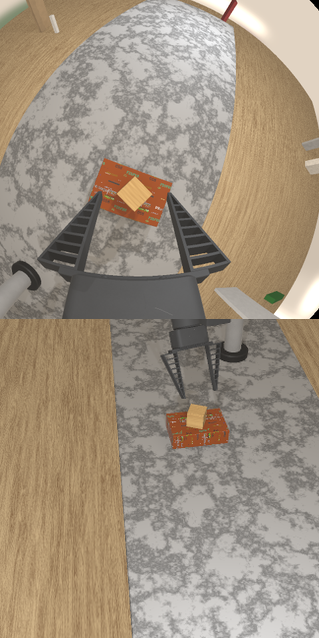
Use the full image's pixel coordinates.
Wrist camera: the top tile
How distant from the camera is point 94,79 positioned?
295 millimetres

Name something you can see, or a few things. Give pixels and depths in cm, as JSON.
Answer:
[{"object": "box", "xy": [117, 179], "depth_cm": 23.6}, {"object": "cube", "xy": [134, 193], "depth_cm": 20.4}]

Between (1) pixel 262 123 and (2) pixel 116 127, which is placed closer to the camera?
(2) pixel 116 127

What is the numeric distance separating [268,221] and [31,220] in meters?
2.043

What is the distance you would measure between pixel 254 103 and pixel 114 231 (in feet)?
6.637

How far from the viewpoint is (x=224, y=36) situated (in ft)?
1.586

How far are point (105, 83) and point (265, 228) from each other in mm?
1978

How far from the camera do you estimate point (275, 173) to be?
1.424 meters

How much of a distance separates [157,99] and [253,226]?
1614mm

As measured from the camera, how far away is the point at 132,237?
0.854 feet

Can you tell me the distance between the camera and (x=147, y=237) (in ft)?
0.878

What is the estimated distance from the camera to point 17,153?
221 mm

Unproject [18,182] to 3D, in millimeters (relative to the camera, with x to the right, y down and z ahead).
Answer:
(-317, 52, 212)

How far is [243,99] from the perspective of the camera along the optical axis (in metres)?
1.469

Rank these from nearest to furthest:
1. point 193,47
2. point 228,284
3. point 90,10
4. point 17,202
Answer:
point 17,202 < point 193,47 < point 228,284 < point 90,10

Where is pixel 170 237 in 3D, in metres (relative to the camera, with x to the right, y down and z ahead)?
(0.027, 0.165, 0.278)

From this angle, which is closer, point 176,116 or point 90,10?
point 176,116

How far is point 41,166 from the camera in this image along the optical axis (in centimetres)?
23.5
